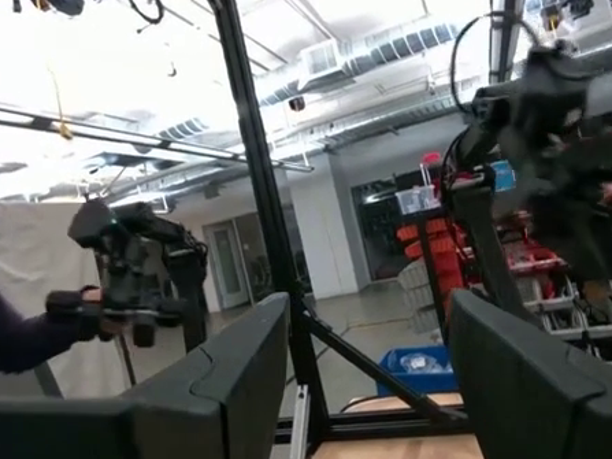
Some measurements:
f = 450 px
From the lens, pixel (x=333, y=298) is about 18.6 feet away.
From the lens, pixel (x=526, y=362) is about 0.2 feet away.
From the lens, pixel (x=52, y=54) is about 10.5 feet away.
